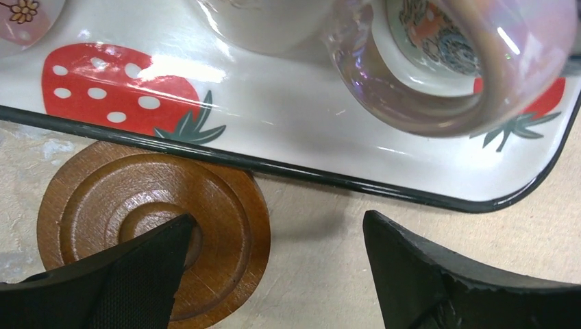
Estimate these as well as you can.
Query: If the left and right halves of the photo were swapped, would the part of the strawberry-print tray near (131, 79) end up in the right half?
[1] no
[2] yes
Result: 2
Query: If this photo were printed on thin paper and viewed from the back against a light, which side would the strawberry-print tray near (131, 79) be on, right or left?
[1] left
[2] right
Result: 2
